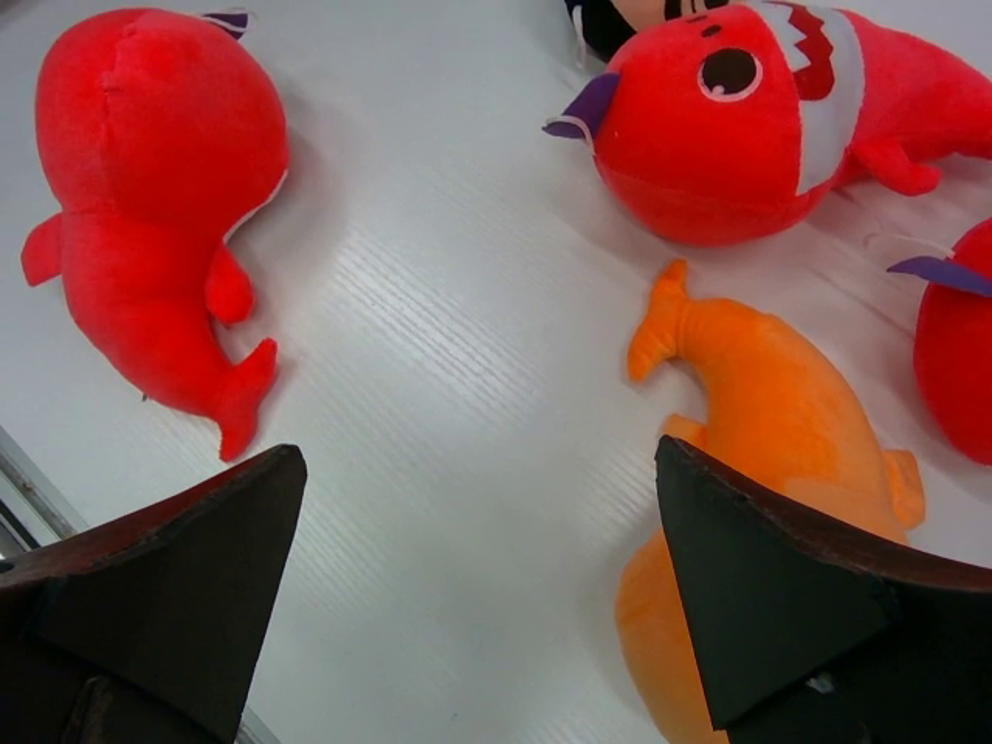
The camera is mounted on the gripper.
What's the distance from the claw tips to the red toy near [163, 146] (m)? 0.231
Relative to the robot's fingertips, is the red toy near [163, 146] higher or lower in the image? higher
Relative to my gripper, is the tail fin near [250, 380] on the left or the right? left
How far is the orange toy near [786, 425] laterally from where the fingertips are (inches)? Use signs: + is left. -4.7
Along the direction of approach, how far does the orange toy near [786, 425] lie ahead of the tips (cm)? 6.0
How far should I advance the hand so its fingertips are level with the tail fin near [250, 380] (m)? 0.124
